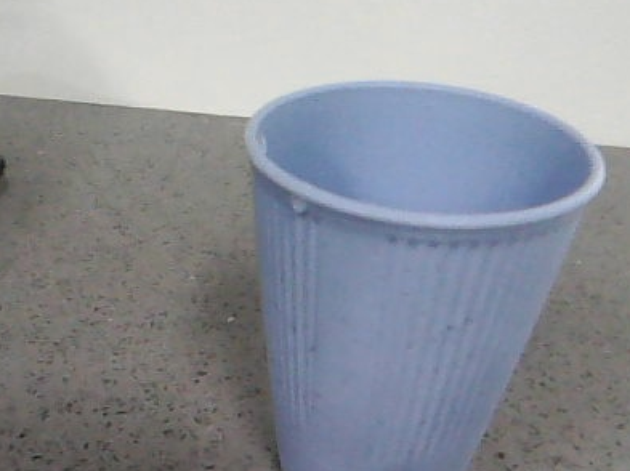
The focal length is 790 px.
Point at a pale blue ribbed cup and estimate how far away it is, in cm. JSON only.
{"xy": [436, 285], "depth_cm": 15.7}
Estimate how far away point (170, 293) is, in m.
0.321
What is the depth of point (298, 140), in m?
0.190
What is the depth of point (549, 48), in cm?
43.3
